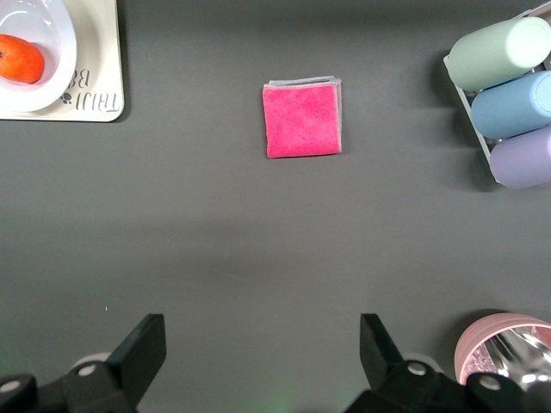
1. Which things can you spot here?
I can spot a folded pink cloth, a cream tray, a white dish with an orange item in it, a rack with three pastel cylindrical items, a pink container with something shiny inside, and black gripper fingers.
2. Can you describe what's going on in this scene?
A plain grey surface is seen from above, with a folded pink cloth lying near the middle of the upper half. A cream tray holding a white dish with an orange item sits in the top left, and green, blue and purple cylindrical items rest in a rack at the top right. Two black gripper fingers reach in from the bottom, with a pink bowl-like container holding something shiny at the lower right.
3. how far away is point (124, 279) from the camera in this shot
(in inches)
roughly 25.3 in
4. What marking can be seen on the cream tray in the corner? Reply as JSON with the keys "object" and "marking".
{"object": "cream tray", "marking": "dark printed lettering"}
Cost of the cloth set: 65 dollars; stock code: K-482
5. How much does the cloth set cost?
The cloth set costs 65 dollars.
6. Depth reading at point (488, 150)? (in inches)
roughly 20.3 in
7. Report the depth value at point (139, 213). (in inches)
roughly 24.0 in
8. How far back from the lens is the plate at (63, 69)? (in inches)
roughly 22.1 in
